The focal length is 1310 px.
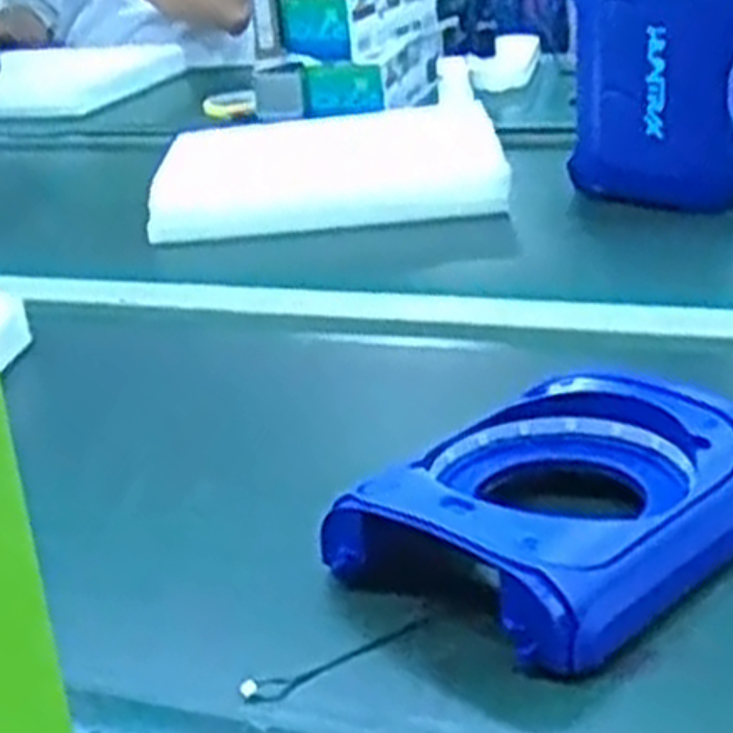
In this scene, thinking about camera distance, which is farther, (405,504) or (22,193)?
(22,193)

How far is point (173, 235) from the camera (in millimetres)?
1205

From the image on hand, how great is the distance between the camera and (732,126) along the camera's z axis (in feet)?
3.809

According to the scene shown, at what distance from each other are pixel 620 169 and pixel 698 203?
0.084m

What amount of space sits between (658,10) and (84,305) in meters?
0.524

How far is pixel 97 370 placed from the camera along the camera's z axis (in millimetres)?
1009

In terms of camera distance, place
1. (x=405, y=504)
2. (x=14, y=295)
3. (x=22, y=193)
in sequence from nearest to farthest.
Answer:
(x=405, y=504) → (x=14, y=295) → (x=22, y=193)

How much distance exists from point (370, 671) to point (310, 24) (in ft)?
3.220

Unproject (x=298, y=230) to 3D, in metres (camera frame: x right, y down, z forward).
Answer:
(-0.063, -0.126, 1.220)

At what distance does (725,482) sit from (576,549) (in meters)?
0.101

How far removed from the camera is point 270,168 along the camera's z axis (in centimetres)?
130.1

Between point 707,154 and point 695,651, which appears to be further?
point 707,154

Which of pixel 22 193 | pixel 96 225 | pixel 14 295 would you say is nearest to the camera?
pixel 14 295

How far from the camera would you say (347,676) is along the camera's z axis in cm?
62.6

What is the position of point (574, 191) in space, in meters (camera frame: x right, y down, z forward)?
(0.193, -0.162, 1.240)

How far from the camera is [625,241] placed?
3.960ft

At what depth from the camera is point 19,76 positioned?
175.9 centimetres

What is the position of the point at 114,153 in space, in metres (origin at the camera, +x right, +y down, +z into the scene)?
(-0.318, -0.269, 1.646)

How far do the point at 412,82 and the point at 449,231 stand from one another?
356mm

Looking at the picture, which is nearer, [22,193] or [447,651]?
[447,651]

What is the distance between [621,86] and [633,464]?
19.61 inches

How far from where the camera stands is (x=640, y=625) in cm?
62.5

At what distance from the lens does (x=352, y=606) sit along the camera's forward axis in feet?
2.219
